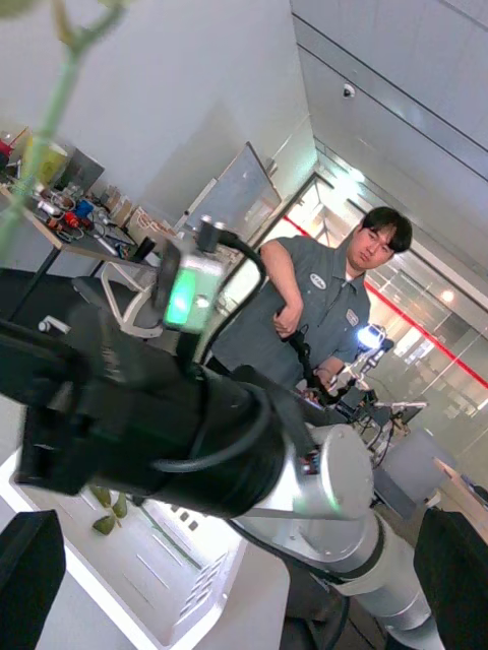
### Please tell me whether the point at (423,298) or the point at (193,94) is farther from the camera.
The point at (423,298)

### Estimate the distance from the camera to the point at (443,249). In m, please.
About 4.9 metres

### Straight-line distance, the point at (423,298) to the point at (165,13)? In m, please.
About 4.4 metres

### Of the point at (300,229) and the point at (141,275), which is a longer way from the camera?
The point at (300,229)

### Compared to the point at (165,13), how much farther from the lens is the point at (241,35)? In m, please.
About 0.6 metres

